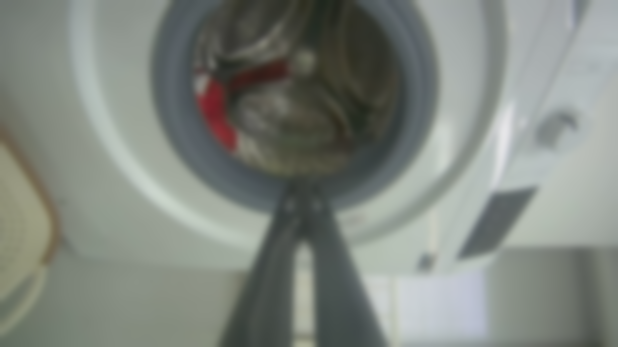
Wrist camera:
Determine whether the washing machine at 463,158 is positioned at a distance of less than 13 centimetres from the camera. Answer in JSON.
{"answer": false}

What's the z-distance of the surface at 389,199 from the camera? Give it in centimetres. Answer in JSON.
{"answer_cm": 36.5}

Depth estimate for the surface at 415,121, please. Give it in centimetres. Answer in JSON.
{"answer_cm": 29.3}

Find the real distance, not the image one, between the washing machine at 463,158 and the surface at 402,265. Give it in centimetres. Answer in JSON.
{"answer_cm": 22.3}

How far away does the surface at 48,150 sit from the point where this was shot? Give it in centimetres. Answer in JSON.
{"answer_cm": 32.2}

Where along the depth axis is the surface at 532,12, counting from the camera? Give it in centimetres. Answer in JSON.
{"answer_cm": 21.6}

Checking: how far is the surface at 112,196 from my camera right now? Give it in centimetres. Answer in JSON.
{"answer_cm": 36.3}

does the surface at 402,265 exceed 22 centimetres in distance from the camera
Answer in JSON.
{"answer": true}

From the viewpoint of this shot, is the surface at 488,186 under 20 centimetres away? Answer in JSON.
{"answer": false}

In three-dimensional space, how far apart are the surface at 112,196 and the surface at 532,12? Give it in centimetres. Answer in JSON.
{"answer_cm": 57.8}

